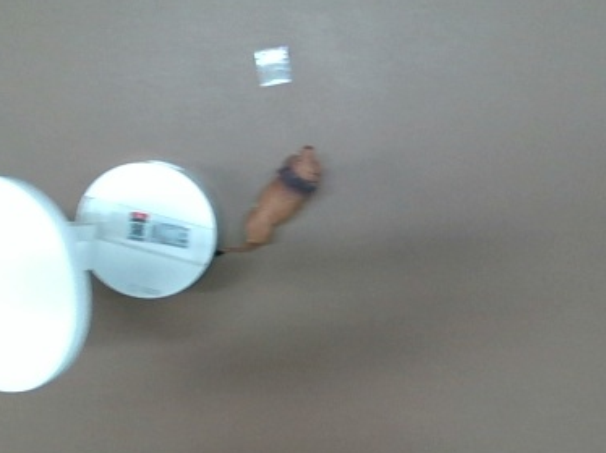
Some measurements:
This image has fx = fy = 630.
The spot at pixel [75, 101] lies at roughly 543 millimeters from the camera.
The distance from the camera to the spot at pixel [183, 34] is 537 millimeters.
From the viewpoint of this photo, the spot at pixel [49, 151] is 549 millimeters away.
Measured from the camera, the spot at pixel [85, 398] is 586 millimeters away.
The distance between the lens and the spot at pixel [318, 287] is 572 millimeters.
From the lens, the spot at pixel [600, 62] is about 547 millimeters away.
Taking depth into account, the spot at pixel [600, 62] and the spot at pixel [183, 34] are 350 millimeters apart.
